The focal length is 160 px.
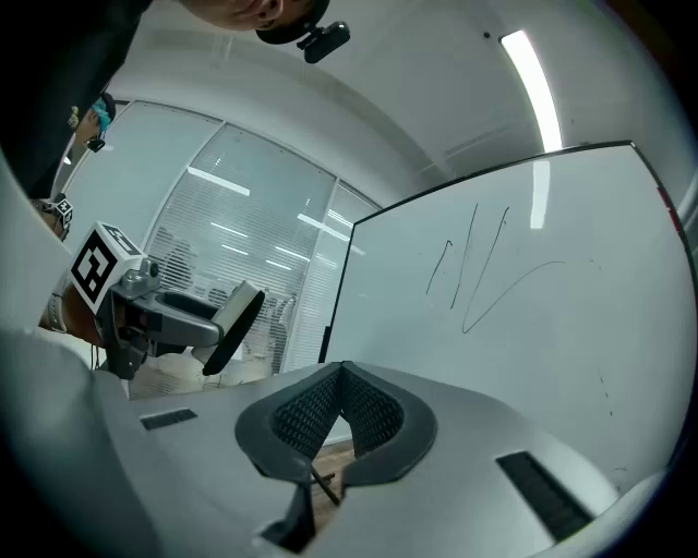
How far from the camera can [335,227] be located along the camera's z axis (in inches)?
51.25

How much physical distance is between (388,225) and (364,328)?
1.531 ft

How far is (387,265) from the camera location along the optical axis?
0.643 meters

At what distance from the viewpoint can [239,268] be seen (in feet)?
3.139

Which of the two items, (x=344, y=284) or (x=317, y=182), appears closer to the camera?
(x=344, y=284)

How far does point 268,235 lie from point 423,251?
0.984 m

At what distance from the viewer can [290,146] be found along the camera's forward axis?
109.4 cm

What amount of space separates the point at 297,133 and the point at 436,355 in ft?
5.852

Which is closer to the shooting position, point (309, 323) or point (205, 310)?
point (205, 310)

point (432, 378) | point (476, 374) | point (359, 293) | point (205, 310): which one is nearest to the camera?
point (205, 310)

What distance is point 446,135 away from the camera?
1289mm

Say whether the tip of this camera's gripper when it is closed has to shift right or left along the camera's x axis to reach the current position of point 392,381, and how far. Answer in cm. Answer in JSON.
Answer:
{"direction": "right", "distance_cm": 2.9}

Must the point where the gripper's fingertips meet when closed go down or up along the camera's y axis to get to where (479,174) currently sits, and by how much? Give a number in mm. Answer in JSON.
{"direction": "up", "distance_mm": 399}

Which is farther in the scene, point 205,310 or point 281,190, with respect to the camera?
point 281,190

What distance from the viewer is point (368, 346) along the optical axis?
1.893ft

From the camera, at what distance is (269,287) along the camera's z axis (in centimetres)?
105.3

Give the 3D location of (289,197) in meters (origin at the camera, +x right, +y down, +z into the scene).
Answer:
(-0.444, -0.594, 1.121)

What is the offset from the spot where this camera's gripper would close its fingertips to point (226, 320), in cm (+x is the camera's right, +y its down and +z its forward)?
(-12.5, -0.6, 4.4)

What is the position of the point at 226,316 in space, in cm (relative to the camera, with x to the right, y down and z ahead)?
(-13.2, 4.3, 15.1)

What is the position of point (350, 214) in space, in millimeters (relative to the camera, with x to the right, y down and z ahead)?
(13, -550, 1378)

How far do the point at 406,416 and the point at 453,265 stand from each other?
0.473 metres

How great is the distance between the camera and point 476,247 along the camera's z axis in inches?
14.98

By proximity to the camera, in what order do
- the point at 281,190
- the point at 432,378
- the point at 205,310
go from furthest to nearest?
1. the point at 281,190
2. the point at 432,378
3. the point at 205,310

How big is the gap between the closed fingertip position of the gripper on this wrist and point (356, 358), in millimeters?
562

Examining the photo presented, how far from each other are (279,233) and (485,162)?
2294 mm

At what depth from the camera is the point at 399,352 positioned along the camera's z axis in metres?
0.467

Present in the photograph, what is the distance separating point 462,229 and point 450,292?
198 mm
